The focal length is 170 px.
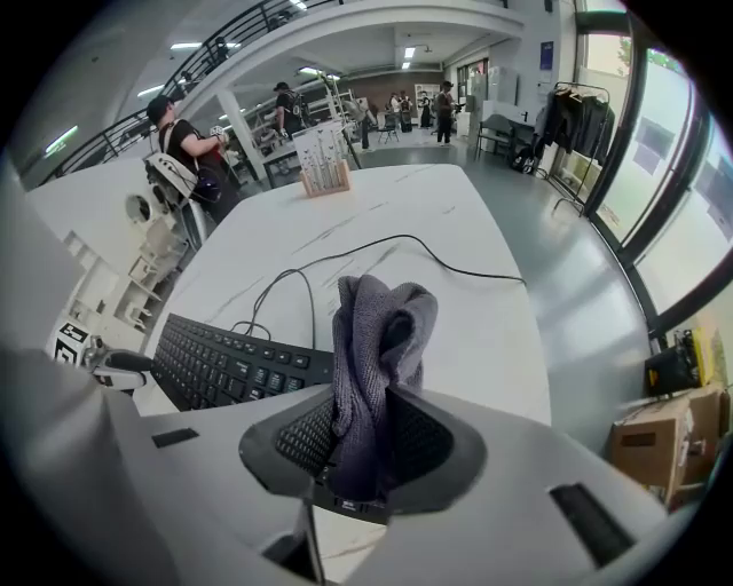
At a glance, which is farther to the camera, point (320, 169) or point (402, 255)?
point (320, 169)

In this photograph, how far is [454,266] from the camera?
187mm

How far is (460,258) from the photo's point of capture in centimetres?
19.1

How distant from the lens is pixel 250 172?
318.0cm

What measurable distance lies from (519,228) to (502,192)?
0.68 metres

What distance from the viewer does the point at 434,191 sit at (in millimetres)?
278

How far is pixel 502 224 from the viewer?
1.26m

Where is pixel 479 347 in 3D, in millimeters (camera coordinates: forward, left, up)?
(138, -101, -44)

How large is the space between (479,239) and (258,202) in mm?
565

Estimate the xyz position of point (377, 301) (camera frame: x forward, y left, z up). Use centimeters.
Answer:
(10.0, -0.6, -0.2)

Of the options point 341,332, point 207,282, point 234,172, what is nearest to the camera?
point 341,332

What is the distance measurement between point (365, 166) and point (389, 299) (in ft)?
10.60

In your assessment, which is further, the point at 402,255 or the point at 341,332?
the point at 402,255

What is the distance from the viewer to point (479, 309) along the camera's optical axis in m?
0.15

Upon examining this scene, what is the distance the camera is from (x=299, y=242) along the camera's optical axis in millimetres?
263

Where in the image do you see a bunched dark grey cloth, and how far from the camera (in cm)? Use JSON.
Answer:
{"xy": [372, 355], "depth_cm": 8.7}

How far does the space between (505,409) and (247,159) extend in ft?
17.41

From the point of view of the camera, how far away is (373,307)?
9.8cm
